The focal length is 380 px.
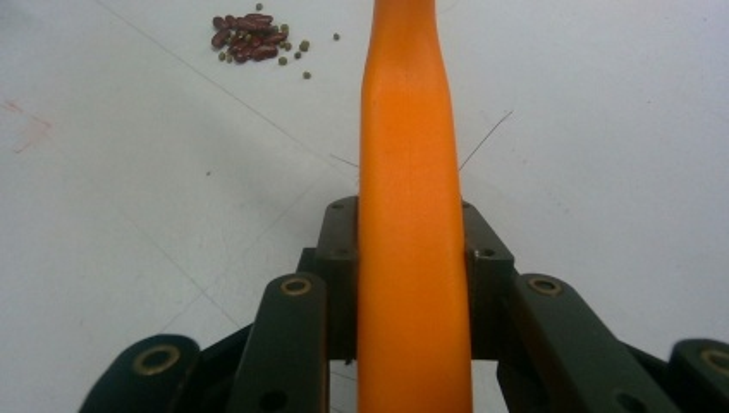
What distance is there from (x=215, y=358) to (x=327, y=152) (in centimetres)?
16.1

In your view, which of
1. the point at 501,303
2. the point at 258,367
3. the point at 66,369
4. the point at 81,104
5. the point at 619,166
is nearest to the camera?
the point at 258,367

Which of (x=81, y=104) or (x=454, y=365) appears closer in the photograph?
(x=454, y=365)

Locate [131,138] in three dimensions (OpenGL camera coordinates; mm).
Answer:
(-137, 40, -220)

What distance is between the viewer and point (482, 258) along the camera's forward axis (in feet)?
0.25

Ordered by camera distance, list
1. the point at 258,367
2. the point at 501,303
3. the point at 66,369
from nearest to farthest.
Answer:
the point at 258,367 < the point at 501,303 < the point at 66,369

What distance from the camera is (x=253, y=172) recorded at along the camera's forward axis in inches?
8.20

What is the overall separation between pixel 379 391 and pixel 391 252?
2.7 cm

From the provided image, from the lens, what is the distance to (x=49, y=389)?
158 millimetres

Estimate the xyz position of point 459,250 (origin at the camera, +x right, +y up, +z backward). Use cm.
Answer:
(2.0, -0.9, -7.9)

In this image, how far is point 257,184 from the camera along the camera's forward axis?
0.672ft

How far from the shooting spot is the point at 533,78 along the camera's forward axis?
241mm

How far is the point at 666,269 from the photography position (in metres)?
0.18

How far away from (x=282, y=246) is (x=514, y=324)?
137 millimetres

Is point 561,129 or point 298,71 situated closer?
point 561,129

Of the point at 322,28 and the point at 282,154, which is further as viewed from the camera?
the point at 322,28

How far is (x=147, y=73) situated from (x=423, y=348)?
0.26m

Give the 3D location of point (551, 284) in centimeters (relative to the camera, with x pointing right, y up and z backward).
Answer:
(3.6, -1.5, -7.2)

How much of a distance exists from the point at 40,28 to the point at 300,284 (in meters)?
0.33

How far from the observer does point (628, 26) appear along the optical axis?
10.38 inches

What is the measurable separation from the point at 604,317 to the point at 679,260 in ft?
0.17

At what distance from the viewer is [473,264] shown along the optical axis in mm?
76

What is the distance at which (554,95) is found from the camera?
0.23 m
